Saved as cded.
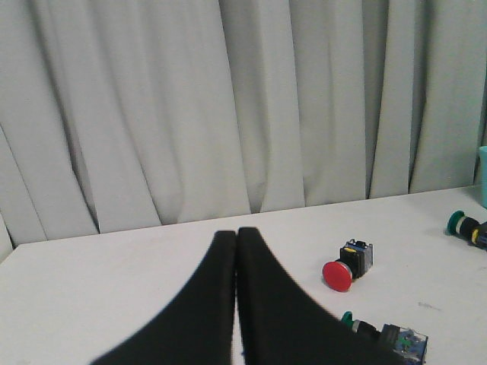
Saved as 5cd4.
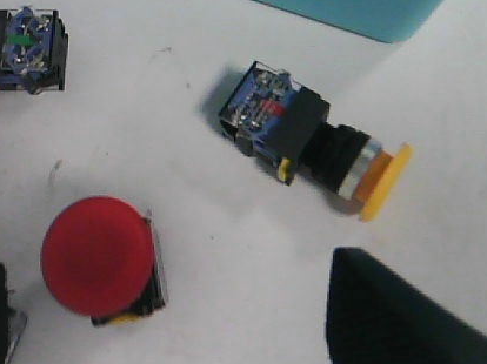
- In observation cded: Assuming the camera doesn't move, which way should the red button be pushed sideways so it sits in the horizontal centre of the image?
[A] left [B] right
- A
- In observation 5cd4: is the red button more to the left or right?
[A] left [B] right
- A
